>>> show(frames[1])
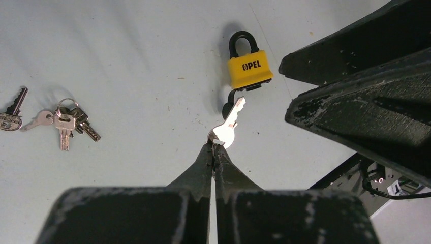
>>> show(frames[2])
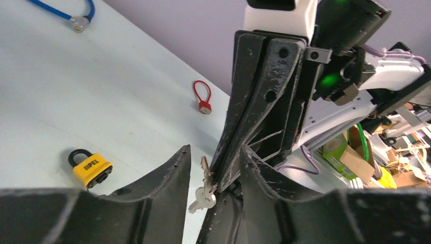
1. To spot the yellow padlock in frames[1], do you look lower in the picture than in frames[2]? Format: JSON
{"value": "no"}
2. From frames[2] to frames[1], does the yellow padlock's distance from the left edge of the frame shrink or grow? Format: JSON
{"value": "grow"}
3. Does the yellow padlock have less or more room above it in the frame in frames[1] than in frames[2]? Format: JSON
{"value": "less"}
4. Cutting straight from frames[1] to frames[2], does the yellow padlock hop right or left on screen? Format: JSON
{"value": "left"}
